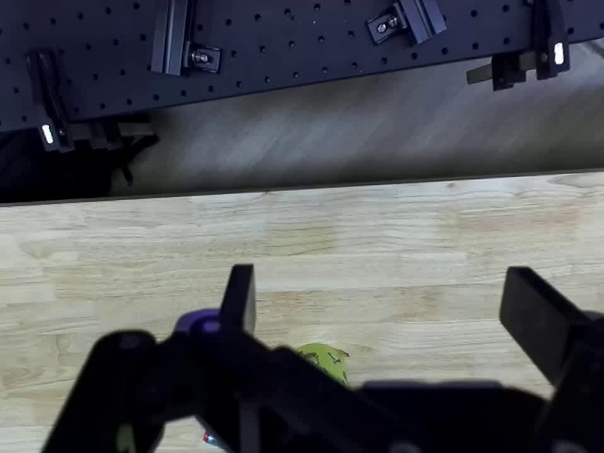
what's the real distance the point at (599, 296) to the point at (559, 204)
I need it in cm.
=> 14.1
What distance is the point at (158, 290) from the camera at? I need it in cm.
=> 63.5
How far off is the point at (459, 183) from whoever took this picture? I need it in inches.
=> 23.0
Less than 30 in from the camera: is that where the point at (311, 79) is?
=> yes
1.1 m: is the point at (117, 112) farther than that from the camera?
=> no
